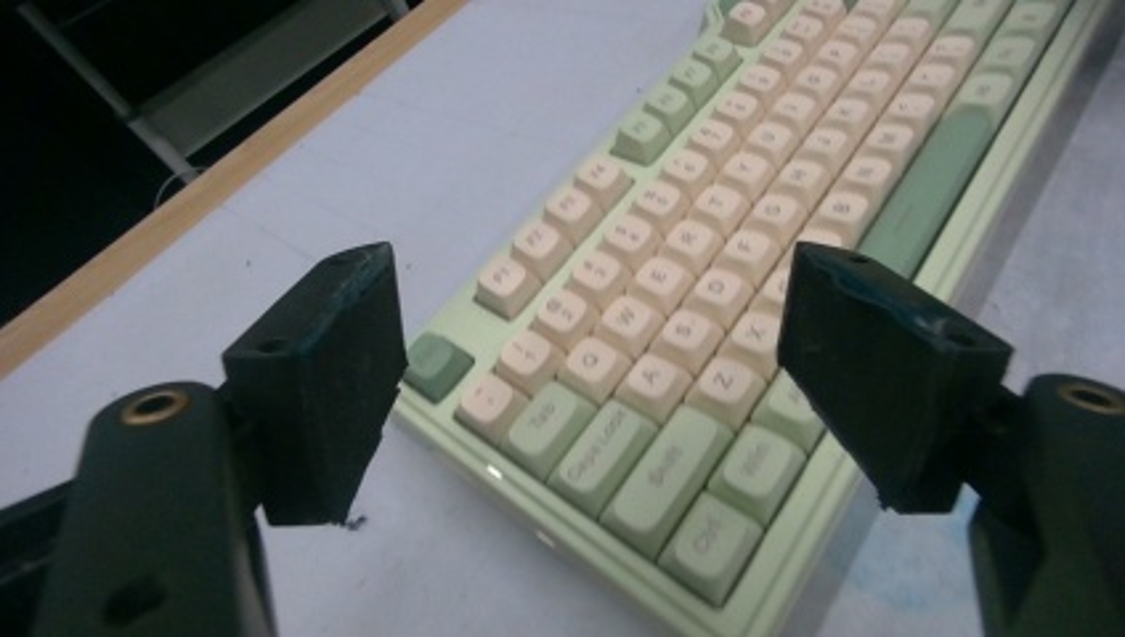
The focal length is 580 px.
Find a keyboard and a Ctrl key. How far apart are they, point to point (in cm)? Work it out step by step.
Keyboard: pixel (837, 126), depth ≈ 21.4 cm
Ctrl key: pixel (704, 556), depth ≈ 13.9 cm
Gap in the image plane ≈ 14.6 cm
Depth gap = 21.4 - 13.9 = 7.5 cm
Straight-line distance = sqrt(gap in the image plane^2 + depth gap^2) = sqrt(14.6^2 + 7.5^2) = 16.4 cm
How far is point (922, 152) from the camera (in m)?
0.20
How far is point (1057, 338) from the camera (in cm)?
17.5
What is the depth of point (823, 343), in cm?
9.6
